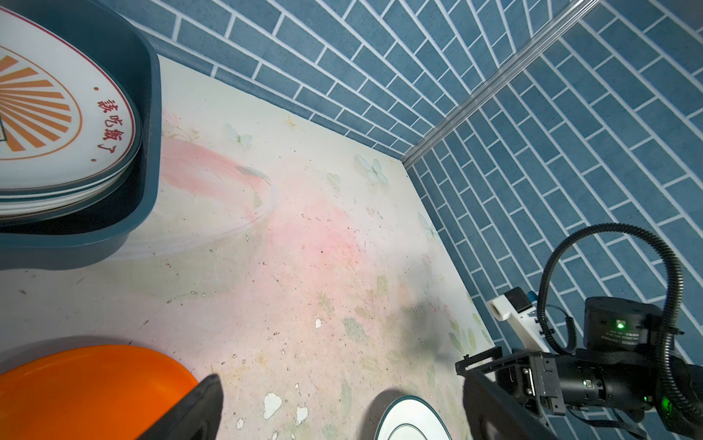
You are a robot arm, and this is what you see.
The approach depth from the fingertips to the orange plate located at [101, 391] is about 4.8 centimeters.
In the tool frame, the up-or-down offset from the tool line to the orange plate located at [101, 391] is 7.4 centimeters down.
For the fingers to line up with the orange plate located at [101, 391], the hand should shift 16.4 centimeters left.
